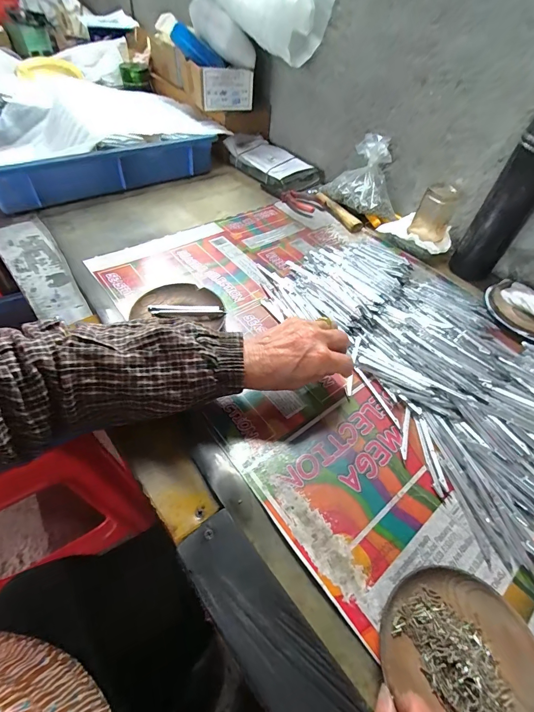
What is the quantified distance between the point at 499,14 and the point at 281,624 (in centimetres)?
74.1

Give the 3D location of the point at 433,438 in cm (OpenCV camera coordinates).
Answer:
(17.6, 8.7, 34.7)

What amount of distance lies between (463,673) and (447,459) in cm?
16.4

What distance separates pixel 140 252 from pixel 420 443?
47.6 cm

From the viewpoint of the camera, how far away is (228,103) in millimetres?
678

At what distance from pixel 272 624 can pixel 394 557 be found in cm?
11.5

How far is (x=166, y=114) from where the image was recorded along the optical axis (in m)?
0.759

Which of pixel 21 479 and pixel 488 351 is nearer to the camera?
pixel 488 351

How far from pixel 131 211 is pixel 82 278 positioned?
0.191m

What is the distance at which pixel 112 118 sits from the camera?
0.824 metres

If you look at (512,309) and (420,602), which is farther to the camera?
(512,309)

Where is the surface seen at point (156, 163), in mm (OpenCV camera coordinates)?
(-206, -361, 616)

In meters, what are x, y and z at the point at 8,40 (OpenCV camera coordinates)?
(-1.017, -1.241, 1.294)

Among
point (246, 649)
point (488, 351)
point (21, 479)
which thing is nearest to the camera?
point (246, 649)

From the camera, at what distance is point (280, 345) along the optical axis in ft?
1.032

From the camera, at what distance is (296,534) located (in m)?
0.279

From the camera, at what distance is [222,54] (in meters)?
0.625

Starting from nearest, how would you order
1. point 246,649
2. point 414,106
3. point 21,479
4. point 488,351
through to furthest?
point 246,649 → point 488,351 → point 21,479 → point 414,106

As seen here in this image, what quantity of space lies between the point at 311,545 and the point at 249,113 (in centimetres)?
81.0

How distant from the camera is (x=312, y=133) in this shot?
27.87 inches

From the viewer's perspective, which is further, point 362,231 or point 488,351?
point 362,231

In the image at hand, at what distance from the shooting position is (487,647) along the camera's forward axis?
23.7cm

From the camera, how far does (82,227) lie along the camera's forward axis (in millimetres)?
539
